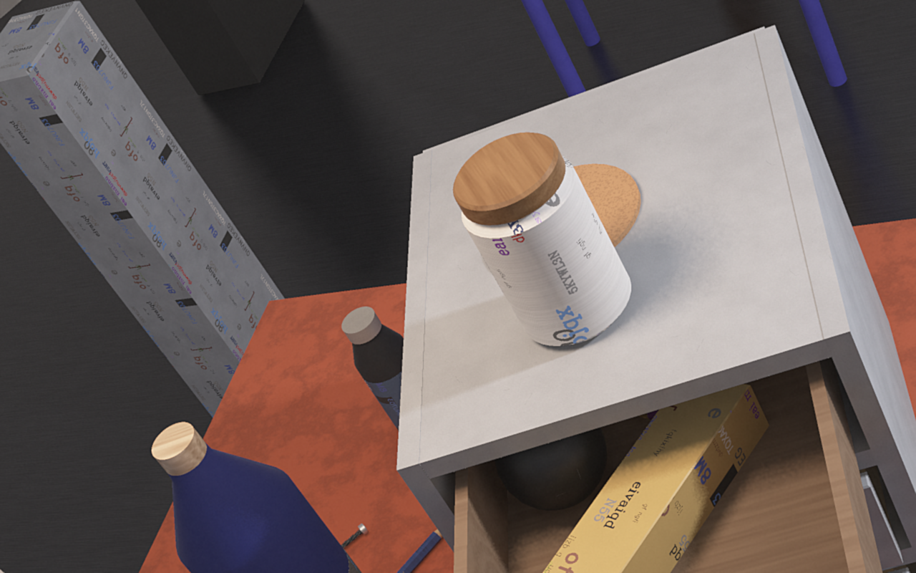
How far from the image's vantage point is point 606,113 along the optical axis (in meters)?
1.13

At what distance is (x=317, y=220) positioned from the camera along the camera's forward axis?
2.97 metres

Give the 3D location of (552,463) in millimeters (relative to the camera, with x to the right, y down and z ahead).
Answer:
(54, 102, 967)

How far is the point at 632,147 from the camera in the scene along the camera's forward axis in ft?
3.57

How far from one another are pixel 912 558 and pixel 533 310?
28.1 centimetres

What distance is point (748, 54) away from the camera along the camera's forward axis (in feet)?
3.64

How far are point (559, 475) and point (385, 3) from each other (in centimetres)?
258.5

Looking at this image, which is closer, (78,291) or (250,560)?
(250,560)

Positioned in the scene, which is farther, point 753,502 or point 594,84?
point 594,84

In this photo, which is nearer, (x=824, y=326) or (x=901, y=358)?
(x=824, y=326)

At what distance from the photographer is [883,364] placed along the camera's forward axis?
1.06 meters

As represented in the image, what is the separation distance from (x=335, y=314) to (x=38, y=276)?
1.79 meters

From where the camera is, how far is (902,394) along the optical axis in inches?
45.37

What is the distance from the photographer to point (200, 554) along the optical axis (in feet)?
3.47

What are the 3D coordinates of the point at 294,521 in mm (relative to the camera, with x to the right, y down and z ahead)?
(-105, 150, 1069)

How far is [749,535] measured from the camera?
936mm

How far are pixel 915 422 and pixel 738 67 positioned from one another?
29.8 centimetres

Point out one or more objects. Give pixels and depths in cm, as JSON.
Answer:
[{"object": "jar", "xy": [542, 239], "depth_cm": 91.8}]
